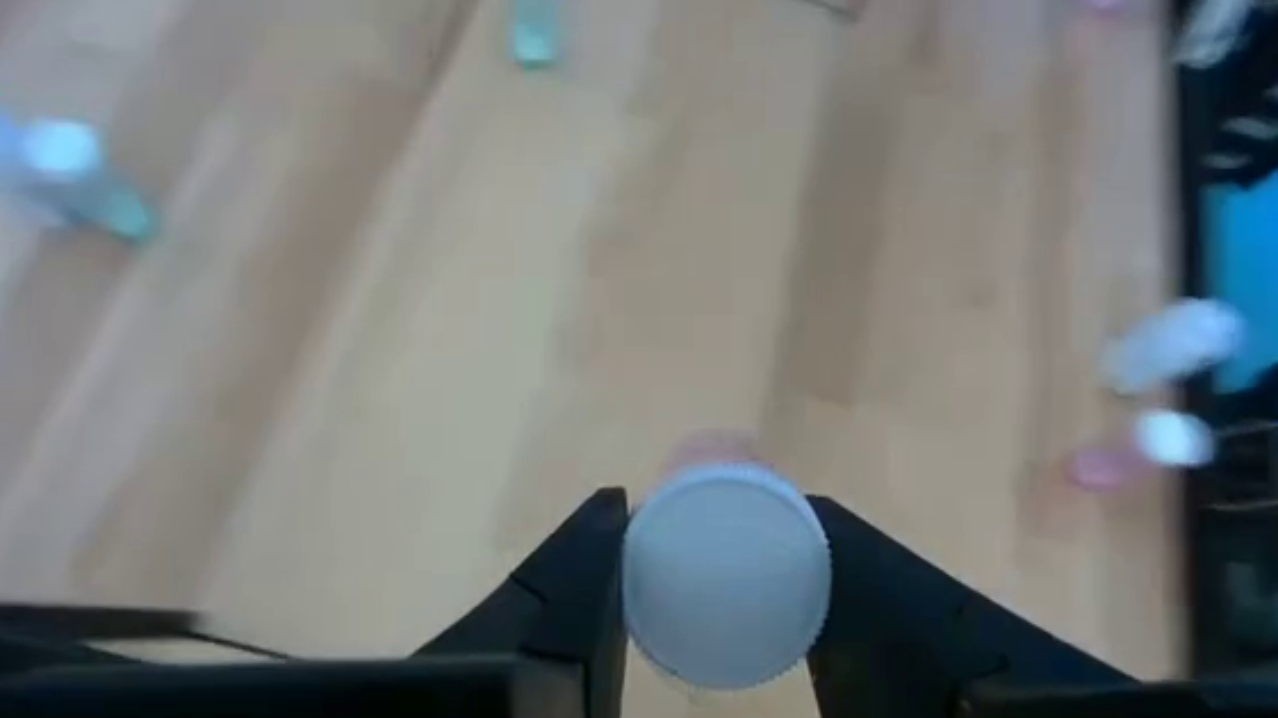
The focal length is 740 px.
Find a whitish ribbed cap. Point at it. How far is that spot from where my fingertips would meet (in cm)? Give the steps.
Where the fingertips would meet: at (726, 534), depth ≈ 11.0 cm
Whitish ribbed cap: at (725, 559), depth ≈ 9.1 cm
Forward = object depth - fingertip depth = 9.1 - 11.0 = -1.9 cm
Right of the fingertips ≈ -0.2 cm
Down from the fingertips ≈ 0.0 cm
Total distance = √(forward² + right² + down²) = √((-1.9)² + (-0.2)² + 0.0²) = 1.9 cm
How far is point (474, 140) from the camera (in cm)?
36.1
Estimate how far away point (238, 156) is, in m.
0.391
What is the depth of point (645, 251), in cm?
35.5
